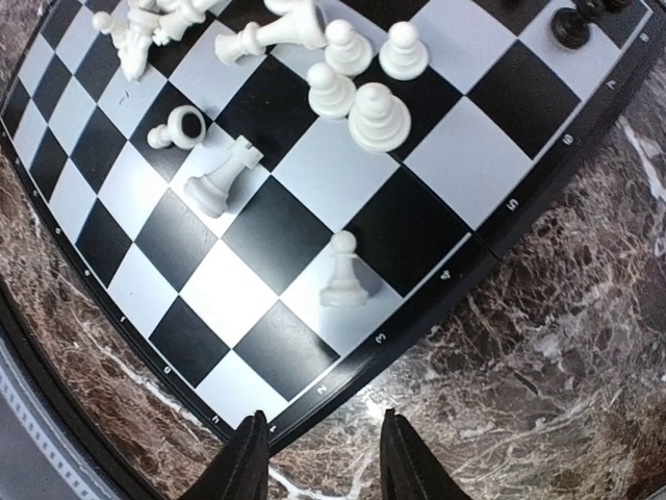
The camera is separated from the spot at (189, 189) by 5 in.
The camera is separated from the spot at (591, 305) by 5 in.
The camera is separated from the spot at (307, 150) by 5 in.
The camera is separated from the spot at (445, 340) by 5 in.
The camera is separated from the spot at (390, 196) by 5 in.
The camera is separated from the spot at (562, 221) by 5 in.
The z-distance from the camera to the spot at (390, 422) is 3 in.
